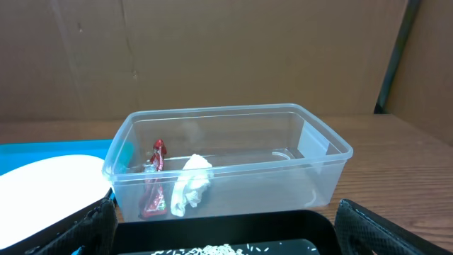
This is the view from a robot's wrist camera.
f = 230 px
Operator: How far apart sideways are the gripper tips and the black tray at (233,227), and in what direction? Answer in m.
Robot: right by 0.011m
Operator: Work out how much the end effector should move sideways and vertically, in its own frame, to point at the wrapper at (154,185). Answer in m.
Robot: left by 0.083m; down by 0.105m
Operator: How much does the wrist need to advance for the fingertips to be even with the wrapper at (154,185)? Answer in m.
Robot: ~0.145m
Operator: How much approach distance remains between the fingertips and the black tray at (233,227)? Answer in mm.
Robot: ~127mm
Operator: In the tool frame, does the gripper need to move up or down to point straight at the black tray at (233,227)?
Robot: down
